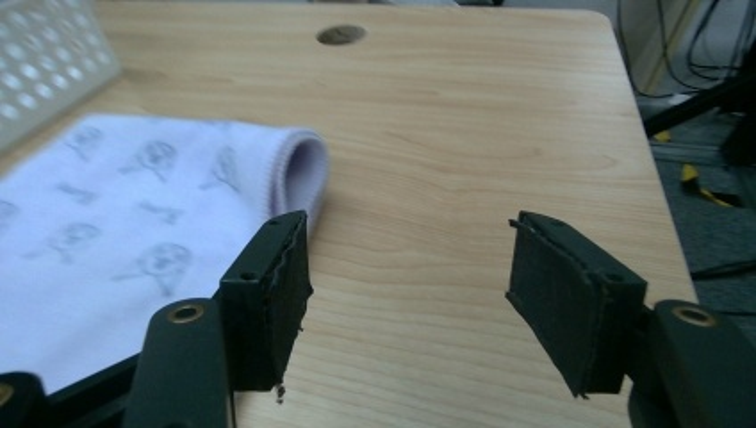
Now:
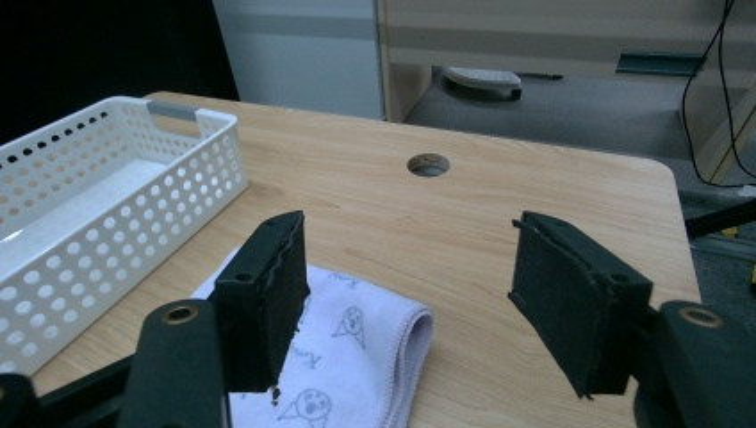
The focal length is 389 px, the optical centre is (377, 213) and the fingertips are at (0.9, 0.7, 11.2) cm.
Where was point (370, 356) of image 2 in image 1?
[244, 197]
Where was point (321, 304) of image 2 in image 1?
[189, 156]
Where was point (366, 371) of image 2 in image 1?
[240, 217]
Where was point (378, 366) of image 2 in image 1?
[252, 205]
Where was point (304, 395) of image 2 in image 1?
[152, 249]
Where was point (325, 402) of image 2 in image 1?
[183, 255]
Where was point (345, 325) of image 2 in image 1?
[215, 172]
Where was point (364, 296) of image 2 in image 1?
[237, 133]
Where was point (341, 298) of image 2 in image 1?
[212, 143]
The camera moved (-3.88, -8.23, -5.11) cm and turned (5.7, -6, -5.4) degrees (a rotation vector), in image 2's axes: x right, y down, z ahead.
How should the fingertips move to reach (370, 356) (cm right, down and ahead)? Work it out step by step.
In image 1: (244, 197)
Lens distortion: small
Corrected for the turn = (244, 197) rotated by (-5.7, 6, 5.4) degrees = (288, 225)
Disparity in y = 225 - 356 = -131 px
Pixels from centre = 225 - 213 = 12 px
Depth = (focal length · move down - pixels from centre · move ahead) / disparity = (389 · (-8.23) - 12 · (-5.11)) / (-131) = (-3201.47 - (-61.32)) / (-131) = -3140.15 / (-131) = 24.0 cm
Right of the camera = (x - centre x) · depth / focal length = (370 - 377) · 24.0 / 389 = -0.4 cm
Down from the camera = (y - centre y) · depth / focal length = (356 - 213) · 24.0 / 389 = 8.8 cm
From the fingertips = (right, down, depth) - fingertips = (-0.4, 8.8, 24.0) - (0.9, 0.7, 11.2) = (-1.3, 8.1, 12.8) cm
Is that point where the fingertips would close? no
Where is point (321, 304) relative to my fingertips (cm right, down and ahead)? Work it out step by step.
In image 1: (189, 156)
Lens distortion: small
Corrected for the turn = (189, 156) rotated by (-5.7, 6, 5.4) degrees = (243, 182)
Disparity in y = 182 - 304 = -122 px
Pixels from centre = 182 - 213 = -31 px
Depth = (focal length · move down - pixels from centre · move ahead) / disparity = (389 · (-8.23) - (-31) · (-5.11)) / (-122) = (-3201.47 - 158.41) / (-122) = -3359.88 / (-122) = 27.5 cm
Right of the camera = (x - centre x) · depth / focal length = (321 - 377) · 27.5 / 389 = -4.0 cm
Down from the camera = (y - centre y) · depth / focal length = (304 - 213) · 27.5 / 389 = 6.4 cm
From the fingertips = (right, down, depth) - fingertips = (-4.0, 6.4, 27.5) - (0.9, 0.7, 11.2) = (-4.9, 5.7, 16.3) cm
Is that point where the fingertips would close? no
